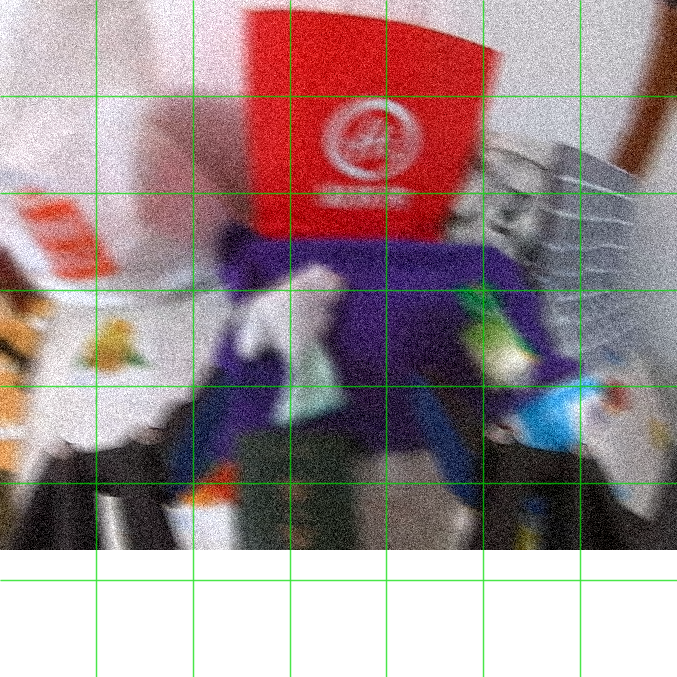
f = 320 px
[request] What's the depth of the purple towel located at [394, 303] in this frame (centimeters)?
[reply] 34.6 cm.
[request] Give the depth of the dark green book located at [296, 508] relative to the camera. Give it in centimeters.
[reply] I'd say 15.4 cm.
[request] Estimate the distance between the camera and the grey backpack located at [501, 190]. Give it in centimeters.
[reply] Close to 36.1 cm.
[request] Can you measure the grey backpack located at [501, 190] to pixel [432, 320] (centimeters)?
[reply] Approximately 19.4 cm.
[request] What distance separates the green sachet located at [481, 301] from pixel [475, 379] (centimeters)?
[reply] 10.6 cm
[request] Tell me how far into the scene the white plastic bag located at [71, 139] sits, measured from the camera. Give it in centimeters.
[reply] It's 13.7 cm away.
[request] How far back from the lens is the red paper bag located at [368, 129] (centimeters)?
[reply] The depth is 26.5 cm.
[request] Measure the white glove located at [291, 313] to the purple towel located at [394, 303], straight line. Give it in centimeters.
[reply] Looks like 14.4 cm.
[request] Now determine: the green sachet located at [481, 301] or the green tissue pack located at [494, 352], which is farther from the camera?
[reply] The green sachet is farther.
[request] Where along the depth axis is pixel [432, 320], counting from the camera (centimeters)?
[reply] It's roughly 33.8 cm from the lens.
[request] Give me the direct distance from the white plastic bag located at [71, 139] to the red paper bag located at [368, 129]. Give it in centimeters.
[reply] Roughly 24.2 cm.
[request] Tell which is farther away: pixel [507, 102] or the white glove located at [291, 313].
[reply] Pixel [507, 102] is further.
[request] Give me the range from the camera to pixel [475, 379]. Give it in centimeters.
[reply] 29.3 cm, roughly.
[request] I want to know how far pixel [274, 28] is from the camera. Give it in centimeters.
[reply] Looks like 18.6 cm.
